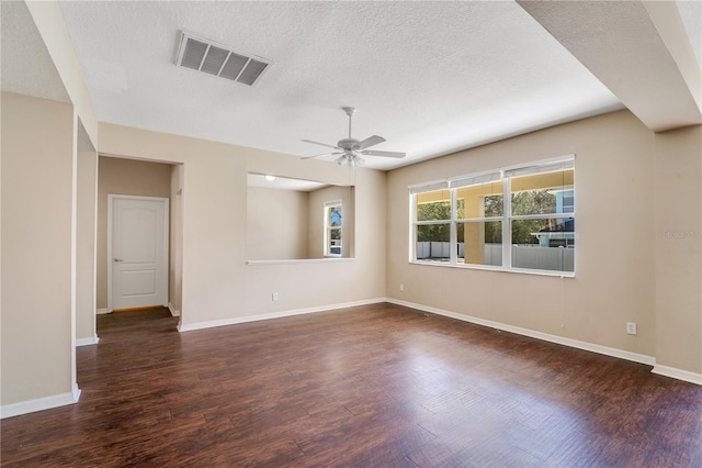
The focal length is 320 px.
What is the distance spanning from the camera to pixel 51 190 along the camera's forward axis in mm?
2490

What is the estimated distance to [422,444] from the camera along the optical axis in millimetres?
2047

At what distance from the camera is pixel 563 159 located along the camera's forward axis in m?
4.04

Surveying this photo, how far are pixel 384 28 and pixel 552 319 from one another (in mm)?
3947

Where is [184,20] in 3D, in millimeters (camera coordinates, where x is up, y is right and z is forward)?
(1420, -1106, 2104)

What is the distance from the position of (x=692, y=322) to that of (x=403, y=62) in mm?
3592

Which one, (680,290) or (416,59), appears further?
(680,290)

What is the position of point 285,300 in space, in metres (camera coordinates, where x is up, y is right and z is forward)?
(-1.13, -1.11, 5.37)

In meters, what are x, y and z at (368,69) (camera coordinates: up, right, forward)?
(1.39, 0.14, 2.69)

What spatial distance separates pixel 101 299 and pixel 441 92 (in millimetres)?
6268

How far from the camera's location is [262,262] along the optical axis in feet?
16.9

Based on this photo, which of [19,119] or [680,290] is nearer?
[19,119]

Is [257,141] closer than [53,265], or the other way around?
[53,265]

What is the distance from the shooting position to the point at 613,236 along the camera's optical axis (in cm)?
360

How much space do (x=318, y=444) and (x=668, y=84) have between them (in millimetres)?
3455

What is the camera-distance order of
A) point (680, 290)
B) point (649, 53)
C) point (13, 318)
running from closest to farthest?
point (649, 53) → point (13, 318) → point (680, 290)

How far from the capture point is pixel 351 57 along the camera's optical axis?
251 centimetres

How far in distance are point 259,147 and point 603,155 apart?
464 cm

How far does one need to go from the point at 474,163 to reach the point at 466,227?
3.46ft

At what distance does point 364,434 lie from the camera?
2.16m

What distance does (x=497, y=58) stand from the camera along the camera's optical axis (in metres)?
2.53

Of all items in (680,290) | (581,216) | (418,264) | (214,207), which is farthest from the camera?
(418,264)

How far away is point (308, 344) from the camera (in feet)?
13.0
